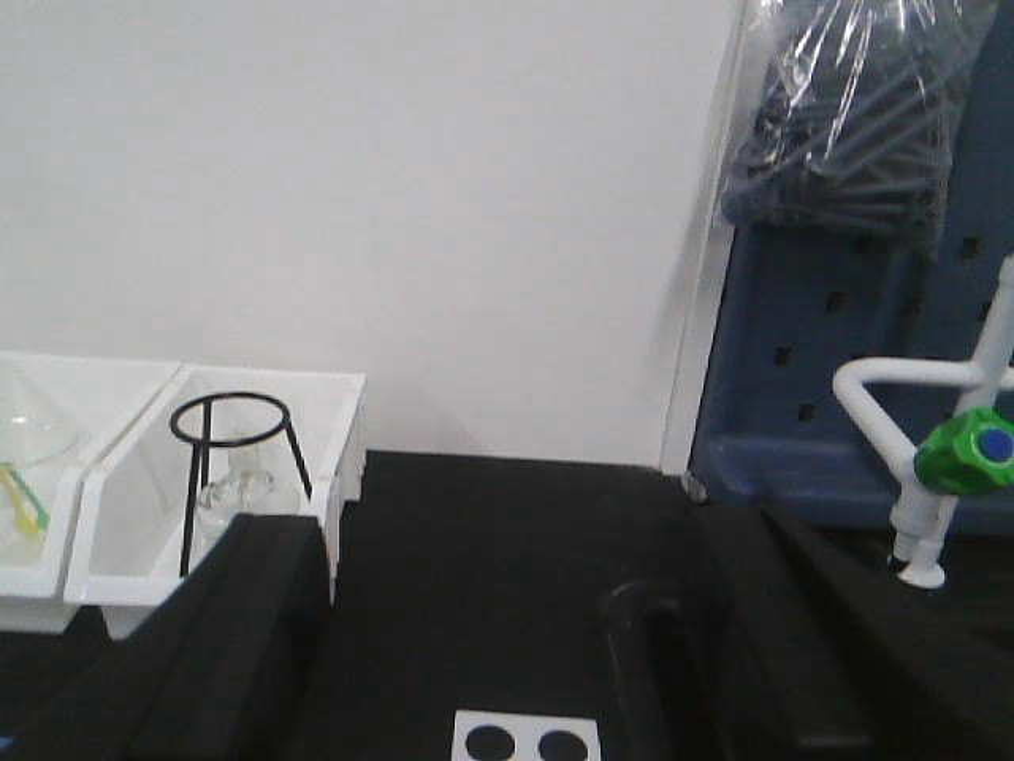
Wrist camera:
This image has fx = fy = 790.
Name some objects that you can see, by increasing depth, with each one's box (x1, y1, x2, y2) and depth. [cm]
1. green knob: [914, 407, 1014, 496]; 39.1 cm
2. black wire ring stand: [170, 392, 312, 577]; 53.3 cm
3. white plastic bin: [65, 365, 364, 639]; 54.0 cm
4. clear plastic bag: [721, 0, 998, 254]; 57.2 cm
5. white plastic bin: [0, 352, 181, 633]; 67.8 cm
6. blue plastic panel: [691, 2, 1014, 533]; 69.1 cm

